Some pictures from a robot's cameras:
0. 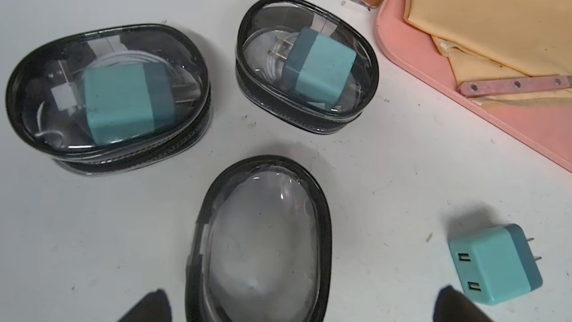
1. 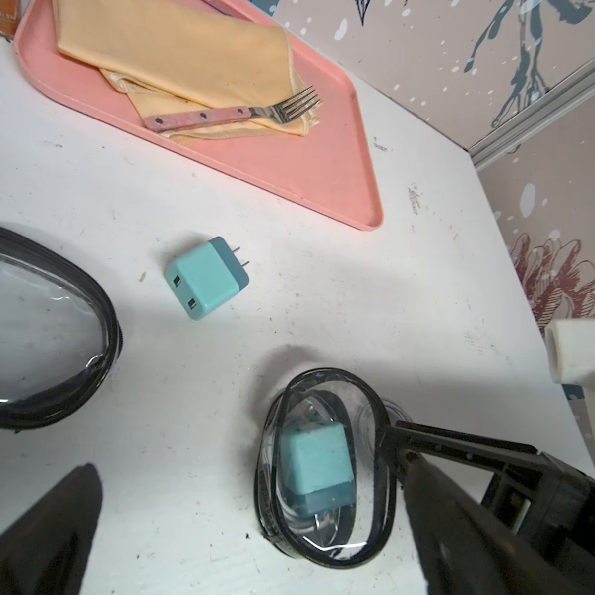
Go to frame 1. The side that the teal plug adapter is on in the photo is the left.
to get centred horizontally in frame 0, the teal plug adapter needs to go left.
